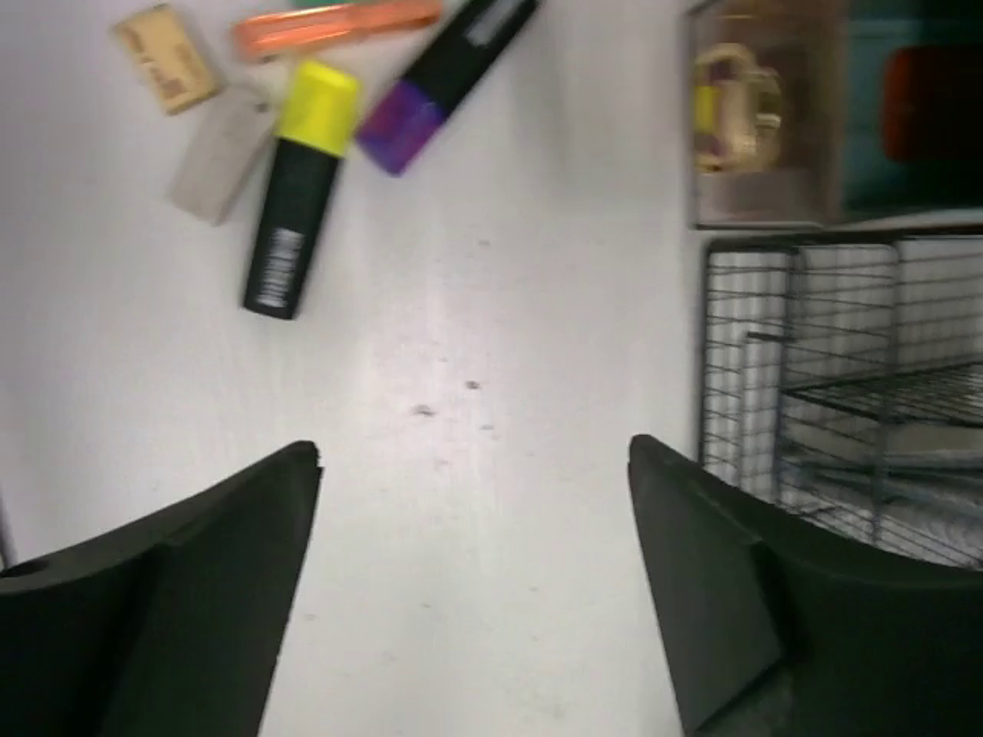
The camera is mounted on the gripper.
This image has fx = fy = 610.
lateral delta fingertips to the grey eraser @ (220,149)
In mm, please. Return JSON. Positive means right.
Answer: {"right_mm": -103}
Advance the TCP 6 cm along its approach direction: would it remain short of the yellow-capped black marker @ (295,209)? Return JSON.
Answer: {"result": true}
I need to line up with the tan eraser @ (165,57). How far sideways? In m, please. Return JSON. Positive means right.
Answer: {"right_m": -0.117}
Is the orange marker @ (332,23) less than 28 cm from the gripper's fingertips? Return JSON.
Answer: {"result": true}
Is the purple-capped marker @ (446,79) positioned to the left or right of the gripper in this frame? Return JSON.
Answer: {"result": "left"}
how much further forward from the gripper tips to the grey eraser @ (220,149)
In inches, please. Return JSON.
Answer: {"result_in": 5.5}
